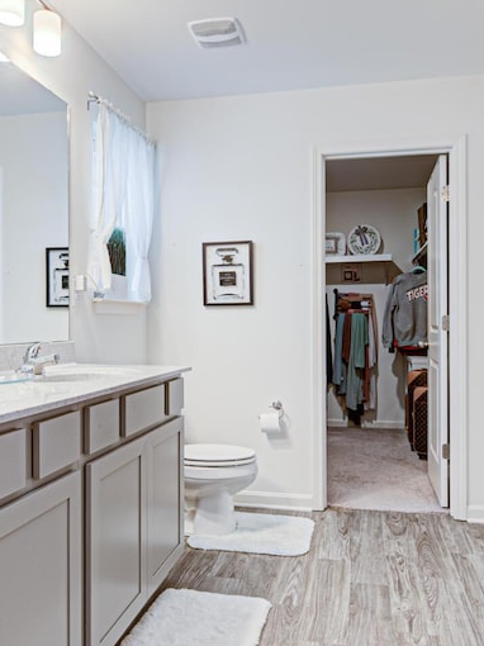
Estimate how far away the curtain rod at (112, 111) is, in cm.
298.4
